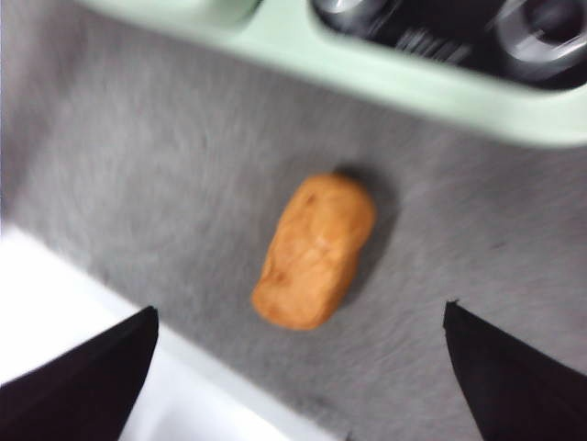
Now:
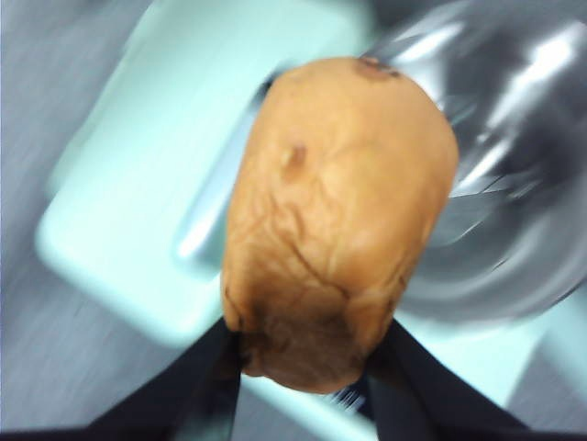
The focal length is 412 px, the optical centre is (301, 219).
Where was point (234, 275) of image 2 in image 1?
moved
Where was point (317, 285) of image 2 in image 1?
moved
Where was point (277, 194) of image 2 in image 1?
moved
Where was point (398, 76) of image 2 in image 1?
moved
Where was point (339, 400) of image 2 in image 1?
[433, 55]
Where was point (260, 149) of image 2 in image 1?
moved
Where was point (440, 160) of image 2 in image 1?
moved
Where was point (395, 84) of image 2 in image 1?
moved
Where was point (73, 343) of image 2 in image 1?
[104, 122]
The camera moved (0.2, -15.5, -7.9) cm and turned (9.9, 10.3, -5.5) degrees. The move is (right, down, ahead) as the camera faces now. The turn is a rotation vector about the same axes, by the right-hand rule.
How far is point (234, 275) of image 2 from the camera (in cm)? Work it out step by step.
Match in image 1: it moved, so can't triangulate
Estimated depth: about 9.7 cm
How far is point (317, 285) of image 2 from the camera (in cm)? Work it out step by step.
Match in image 1: it moved, so can't triangulate
Estimated depth: about 8.6 cm
